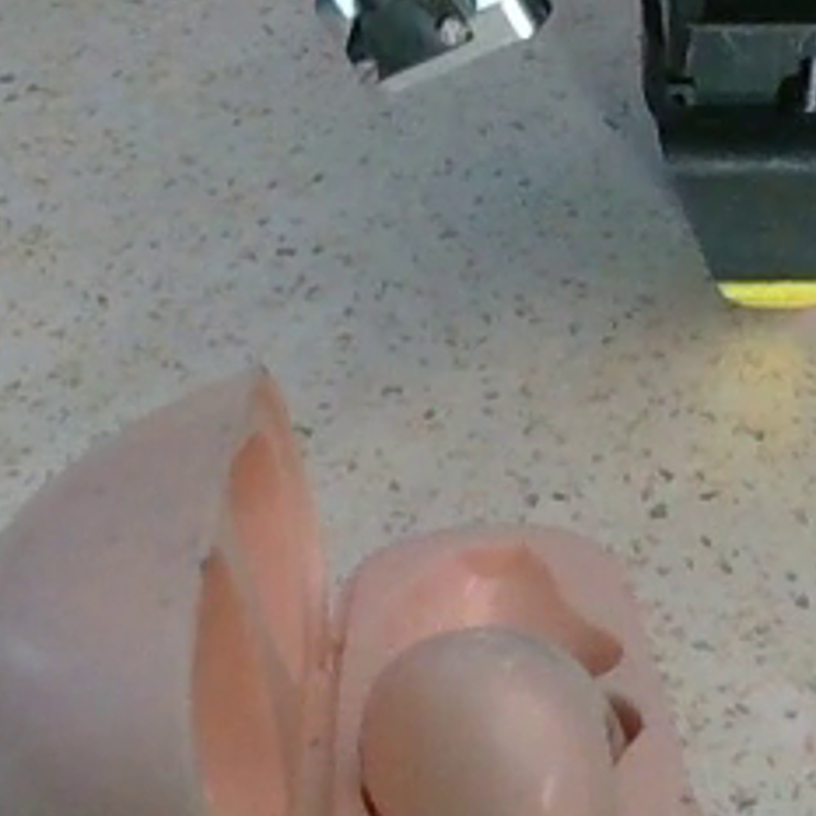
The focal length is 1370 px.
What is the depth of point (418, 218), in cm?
34.2
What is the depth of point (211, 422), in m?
0.079
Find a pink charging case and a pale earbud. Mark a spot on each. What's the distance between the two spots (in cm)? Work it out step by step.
Pink charging case: pixel (159, 684), depth ≈ 5.9 cm
Pale earbud: pixel (488, 730), depth ≈ 6.5 cm
Gap in the image plane ≈ 1.5 cm
Depth gap = 6.5 - 5.9 = 0.6 cm
Straight-line distance = sqrt(gap in the image plane^2 + depth gap^2) = sqrt(1.5^2 + 0.6^2) = 1.6 cm
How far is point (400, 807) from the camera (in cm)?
6.8
